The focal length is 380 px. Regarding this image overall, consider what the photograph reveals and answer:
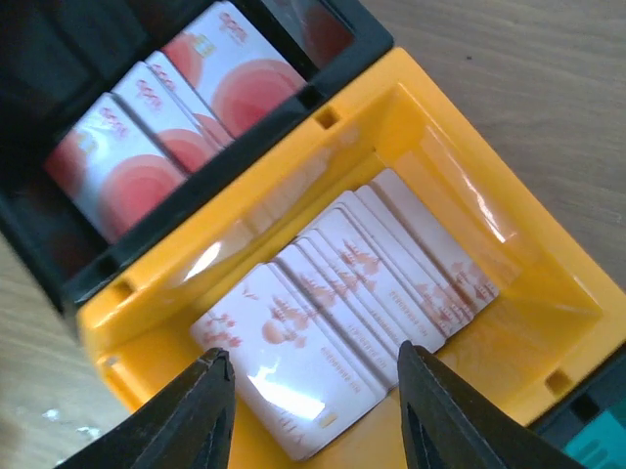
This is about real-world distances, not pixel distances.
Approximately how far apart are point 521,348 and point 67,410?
0.229 meters

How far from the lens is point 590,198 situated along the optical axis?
197 mm

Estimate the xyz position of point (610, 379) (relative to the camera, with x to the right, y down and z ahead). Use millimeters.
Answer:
(99, 48, 126)

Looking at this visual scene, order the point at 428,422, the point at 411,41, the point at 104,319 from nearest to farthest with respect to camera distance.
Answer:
the point at 428,422 → the point at 104,319 → the point at 411,41

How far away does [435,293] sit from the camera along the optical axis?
0.191m

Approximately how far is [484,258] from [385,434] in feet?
0.308

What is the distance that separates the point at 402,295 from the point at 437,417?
0.401 feet

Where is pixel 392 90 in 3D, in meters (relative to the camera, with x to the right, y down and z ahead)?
(0.028, -0.052, 0.137)

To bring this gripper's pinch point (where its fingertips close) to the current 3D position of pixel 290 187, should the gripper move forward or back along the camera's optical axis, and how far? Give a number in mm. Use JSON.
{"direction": "forward", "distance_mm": 50}

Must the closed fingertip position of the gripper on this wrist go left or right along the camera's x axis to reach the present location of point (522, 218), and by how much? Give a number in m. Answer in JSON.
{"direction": "right", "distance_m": 0.071}

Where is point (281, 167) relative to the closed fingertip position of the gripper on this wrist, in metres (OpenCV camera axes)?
(-0.012, -0.056, 0.036)

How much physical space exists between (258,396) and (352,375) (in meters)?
0.048

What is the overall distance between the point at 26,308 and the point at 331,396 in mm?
175

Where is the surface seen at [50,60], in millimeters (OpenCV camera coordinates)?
(-122, -81, 175)

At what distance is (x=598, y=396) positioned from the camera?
0.127m

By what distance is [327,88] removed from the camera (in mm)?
134

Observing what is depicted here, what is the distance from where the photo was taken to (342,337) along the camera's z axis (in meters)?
0.190

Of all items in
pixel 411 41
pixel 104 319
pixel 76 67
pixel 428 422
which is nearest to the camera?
pixel 428 422

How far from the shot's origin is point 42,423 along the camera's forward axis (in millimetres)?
207

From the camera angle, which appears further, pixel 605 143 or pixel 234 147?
pixel 605 143

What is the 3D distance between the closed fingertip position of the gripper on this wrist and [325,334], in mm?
96

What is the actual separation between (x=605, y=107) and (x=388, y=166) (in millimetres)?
119

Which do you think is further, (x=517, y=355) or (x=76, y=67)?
(x=76, y=67)

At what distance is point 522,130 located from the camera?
20.2cm

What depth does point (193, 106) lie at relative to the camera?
20.1cm

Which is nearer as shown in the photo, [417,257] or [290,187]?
[290,187]

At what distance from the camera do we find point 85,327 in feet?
0.428
